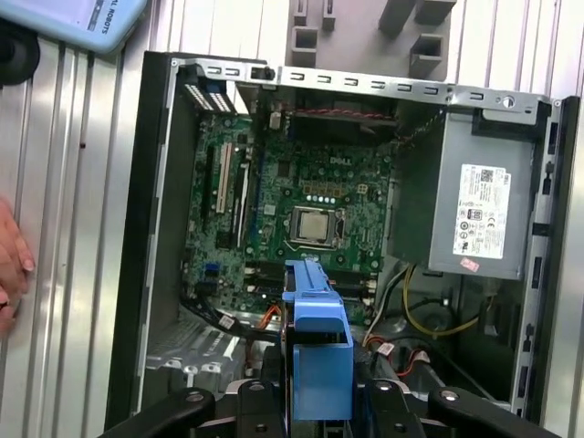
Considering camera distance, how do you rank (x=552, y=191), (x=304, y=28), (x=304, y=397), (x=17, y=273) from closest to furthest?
1. (x=304, y=397)
2. (x=552, y=191)
3. (x=304, y=28)
4. (x=17, y=273)

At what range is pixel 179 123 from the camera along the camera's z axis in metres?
0.35

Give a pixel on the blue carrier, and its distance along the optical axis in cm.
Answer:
(315,338), 12.9 cm

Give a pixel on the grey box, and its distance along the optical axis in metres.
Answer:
(479, 220), 0.308 metres

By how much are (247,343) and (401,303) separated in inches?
7.84

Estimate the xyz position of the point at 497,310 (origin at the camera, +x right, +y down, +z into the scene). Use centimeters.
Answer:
(18.1, 7.5, 31.2)

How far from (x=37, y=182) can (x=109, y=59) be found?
19.0cm

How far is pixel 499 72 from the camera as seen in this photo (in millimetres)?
462

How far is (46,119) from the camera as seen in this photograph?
478mm

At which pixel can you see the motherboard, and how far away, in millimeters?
[310, 210], 450 millimeters

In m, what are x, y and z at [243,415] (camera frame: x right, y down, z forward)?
(-0.013, 0.052, 0.098)

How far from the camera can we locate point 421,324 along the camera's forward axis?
0.46 metres

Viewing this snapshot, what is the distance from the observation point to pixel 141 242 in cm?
29.9

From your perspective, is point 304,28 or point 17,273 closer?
point 304,28

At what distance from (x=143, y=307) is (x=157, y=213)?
0.261ft

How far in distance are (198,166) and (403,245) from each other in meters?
0.26

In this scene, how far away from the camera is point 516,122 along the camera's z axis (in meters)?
0.29

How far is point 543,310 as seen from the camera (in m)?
0.29

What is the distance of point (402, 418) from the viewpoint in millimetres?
96

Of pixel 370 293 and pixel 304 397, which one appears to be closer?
pixel 304 397
